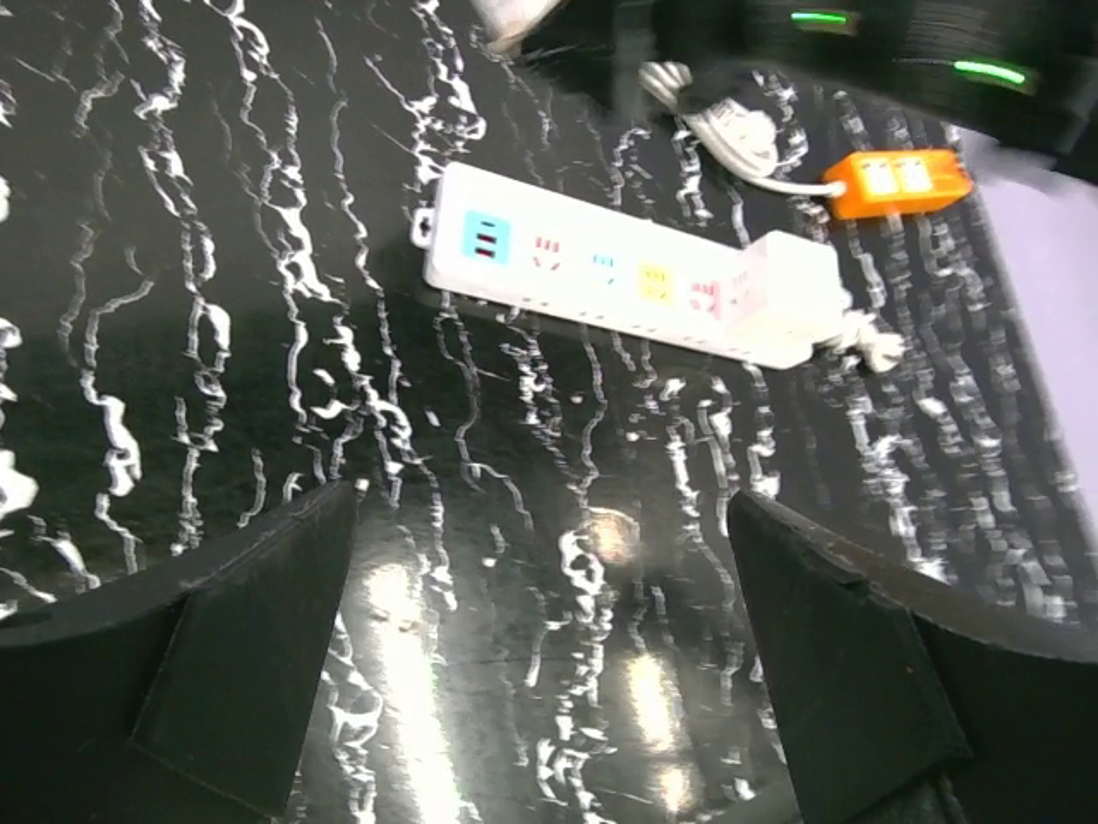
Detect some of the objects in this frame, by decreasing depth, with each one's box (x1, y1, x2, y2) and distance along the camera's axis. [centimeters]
- orange plastic box: [824, 149, 973, 220]; 59.8 cm
- white cable: [822, 311, 904, 373]; 57.1 cm

